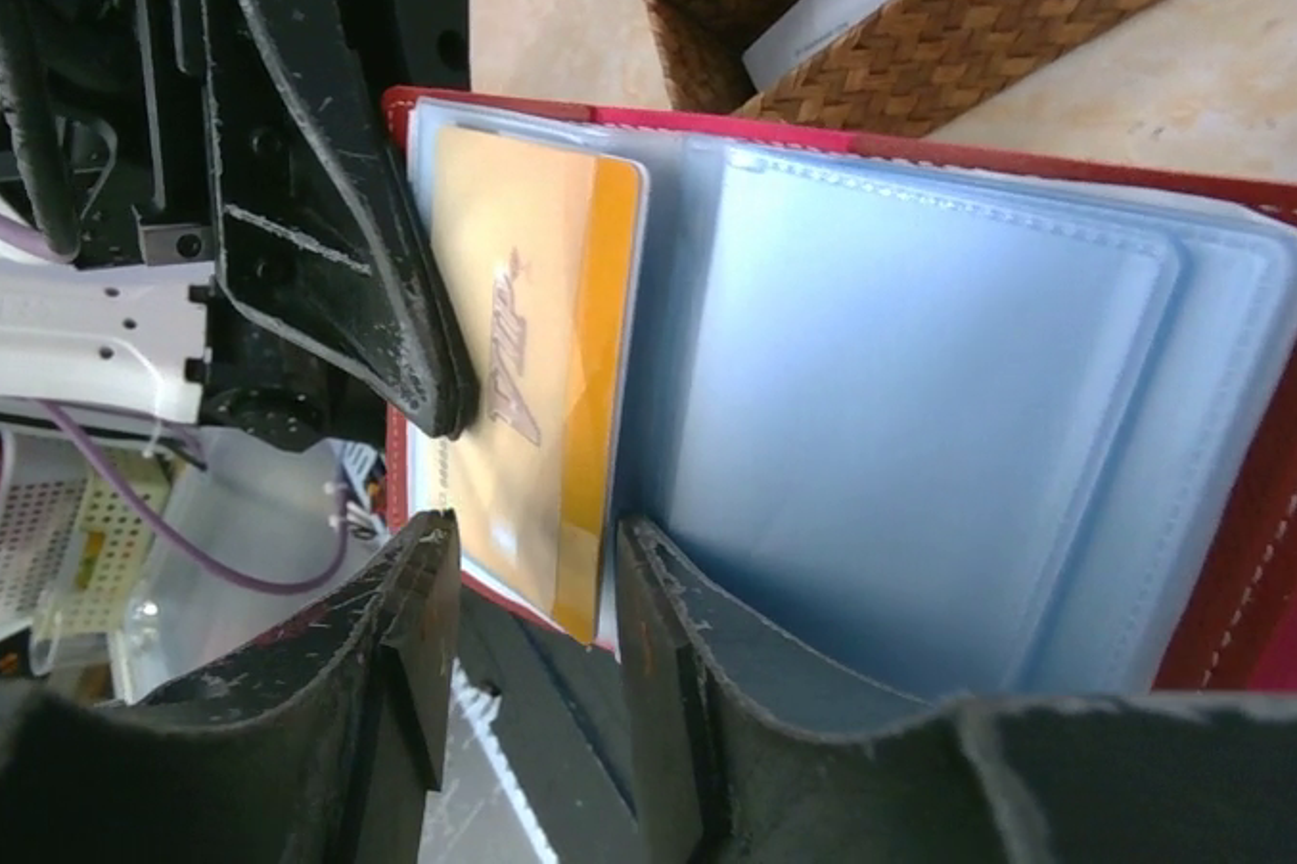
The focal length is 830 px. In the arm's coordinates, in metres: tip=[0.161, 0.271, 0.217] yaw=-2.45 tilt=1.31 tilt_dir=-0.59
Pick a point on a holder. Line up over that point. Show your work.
Holder: at (1274, 520)
Where the gripper would land: (539, 525)
Gap right in the image ≈ 0.100 m
Gap up in the image ≈ -0.009 m
Image right, in the arm's axes = (cos(yaw), sin(yaw)) = (cos(-2.45), sin(-2.45)) = (-0.770, -0.638)
Image up, in the arm's axes = (-sin(yaw), cos(yaw)) = (0.638, -0.770)
Move = gap right * image right + gap up * image up = 0.100 * (-0.770, -0.638) + (-0.009) * (0.638, -0.770) = (-0.083, -0.057) m
New position = tip + move = (0.161, 0.271) + (-0.083, -0.057) = (0.078, 0.214) m
Distance to move = sqrt((-0.083)^2 + (-0.057)^2) = 0.101 m
Lined up already (within 0.02 m)? 0.101 >= 0.02, so no
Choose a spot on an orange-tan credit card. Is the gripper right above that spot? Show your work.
Orange-tan credit card: at (537, 357)
Where the gripper would land: (539, 525)
Gap right in the image ≈ 0.012 m
Gap up in the image ≈ 0.027 m
Image right, in the arm's axes = (cos(yaw), sin(yaw)) = (cos(-2.45), sin(-2.45)) = (-0.770, -0.638)
Image up, in the arm's axes = (-sin(yaw), cos(yaw)) = (0.638, -0.770)
Move = gap right * image right + gap up * image up = 0.012 * (-0.770, -0.638) + 0.027 * (0.638, -0.770) = (0.008, -0.028) m
New position = tip + move = (0.161, 0.271) + (0.008, -0.028) = (0.169, 0.243) m
Distance to move = sqrt(0.008^2 + (-0.028)^2) = 0.029 m
Lined up (within 0.02 m)? 0.029 >= 0.02, so no
